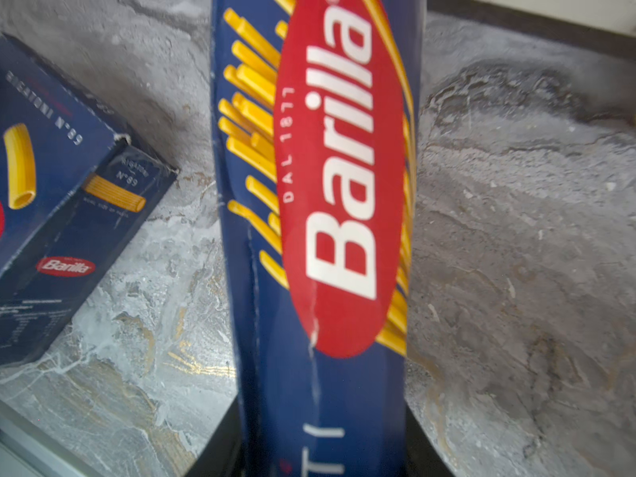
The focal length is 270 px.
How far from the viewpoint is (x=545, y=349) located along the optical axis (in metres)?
0.181

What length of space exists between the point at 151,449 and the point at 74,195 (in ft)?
0.596

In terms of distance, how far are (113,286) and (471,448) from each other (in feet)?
0.962

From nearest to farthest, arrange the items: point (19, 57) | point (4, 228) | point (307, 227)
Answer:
point (307, 227) < point (4, 228) < point (19, 57)

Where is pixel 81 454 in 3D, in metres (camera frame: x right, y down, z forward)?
(-0.184, 0.158, 0.205)

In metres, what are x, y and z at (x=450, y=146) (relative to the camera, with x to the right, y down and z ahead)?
(0.104, -0.068, 0.210)

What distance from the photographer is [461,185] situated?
0.204 m

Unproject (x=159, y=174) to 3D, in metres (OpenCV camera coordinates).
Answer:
(-0.131, -0.049, 0.215)

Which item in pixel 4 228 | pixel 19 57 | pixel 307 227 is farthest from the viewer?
pixel 19 57

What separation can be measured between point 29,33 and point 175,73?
0.665 ft

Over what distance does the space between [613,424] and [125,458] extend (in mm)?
334

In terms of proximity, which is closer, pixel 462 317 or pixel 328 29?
pixel 328 29

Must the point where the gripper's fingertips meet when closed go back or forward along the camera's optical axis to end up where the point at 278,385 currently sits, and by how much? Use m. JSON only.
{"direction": "back", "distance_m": 0.039}

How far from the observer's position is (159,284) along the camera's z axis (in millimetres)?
220

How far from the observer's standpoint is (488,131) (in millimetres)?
208

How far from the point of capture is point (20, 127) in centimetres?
18.2

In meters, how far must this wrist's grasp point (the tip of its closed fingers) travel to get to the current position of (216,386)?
0.141

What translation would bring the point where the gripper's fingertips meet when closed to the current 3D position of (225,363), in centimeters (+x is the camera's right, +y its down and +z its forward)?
(-6.8, 4.0, 10.8)

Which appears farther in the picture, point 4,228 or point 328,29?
point 4,228

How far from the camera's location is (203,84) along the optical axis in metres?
0.246

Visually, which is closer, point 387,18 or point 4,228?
point 387,18

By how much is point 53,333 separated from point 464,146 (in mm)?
365

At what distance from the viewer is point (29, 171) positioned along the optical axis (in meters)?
0.175

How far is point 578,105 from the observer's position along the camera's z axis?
0.203m

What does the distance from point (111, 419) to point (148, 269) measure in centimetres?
11.1

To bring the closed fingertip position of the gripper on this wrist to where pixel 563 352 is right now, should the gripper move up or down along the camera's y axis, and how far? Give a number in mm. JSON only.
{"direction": "down", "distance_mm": 21}

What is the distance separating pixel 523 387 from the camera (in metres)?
0.179
